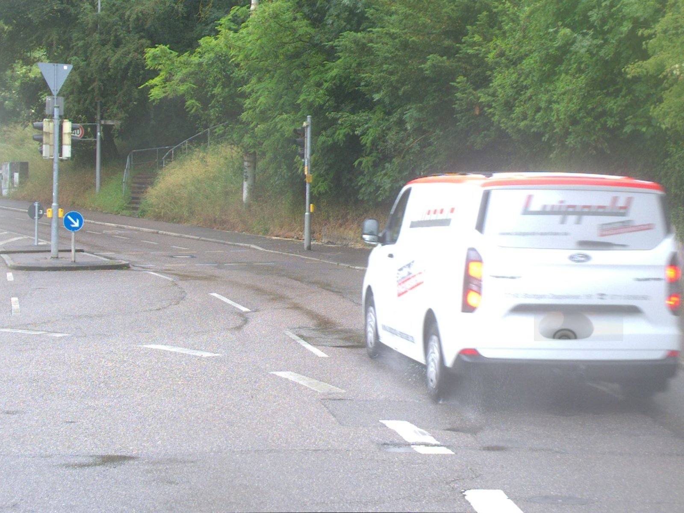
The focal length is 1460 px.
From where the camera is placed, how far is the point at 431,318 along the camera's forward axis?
1299 centimetres

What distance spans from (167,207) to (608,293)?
38205 millimetres

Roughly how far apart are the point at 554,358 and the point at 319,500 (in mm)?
3296

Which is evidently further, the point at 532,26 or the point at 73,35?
the point at 73,35

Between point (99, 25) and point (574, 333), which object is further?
point (99, 25)

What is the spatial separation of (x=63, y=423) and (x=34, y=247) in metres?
25.0

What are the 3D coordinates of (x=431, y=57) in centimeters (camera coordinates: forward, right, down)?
(2814, 173, -381)

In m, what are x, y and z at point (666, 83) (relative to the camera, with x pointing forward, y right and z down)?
(21.75, 4.81, -2.56)

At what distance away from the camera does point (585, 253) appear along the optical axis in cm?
1099

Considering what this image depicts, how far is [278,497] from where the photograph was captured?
8232mm

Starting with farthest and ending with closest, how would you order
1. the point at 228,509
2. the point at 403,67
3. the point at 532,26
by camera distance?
the point at 403,67 > the point at 532,26 > the point at 228,509

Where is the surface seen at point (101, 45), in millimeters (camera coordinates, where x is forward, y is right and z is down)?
(53962, -8848, -7713)

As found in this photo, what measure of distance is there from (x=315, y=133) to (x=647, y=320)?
25.6 metres

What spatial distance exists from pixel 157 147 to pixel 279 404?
47.5m

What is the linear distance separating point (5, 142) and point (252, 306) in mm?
49828

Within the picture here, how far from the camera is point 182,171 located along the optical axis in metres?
49.7

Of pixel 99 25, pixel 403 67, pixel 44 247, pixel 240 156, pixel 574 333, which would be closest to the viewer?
pixel 574 333

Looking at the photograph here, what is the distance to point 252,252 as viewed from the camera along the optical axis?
1448 inches

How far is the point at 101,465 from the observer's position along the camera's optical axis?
9338 millimetres

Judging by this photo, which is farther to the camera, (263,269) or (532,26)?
(263,269)

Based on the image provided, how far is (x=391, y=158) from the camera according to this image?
122 ft

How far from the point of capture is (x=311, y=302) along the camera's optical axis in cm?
2309

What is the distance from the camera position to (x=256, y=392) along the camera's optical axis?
12.8 metres
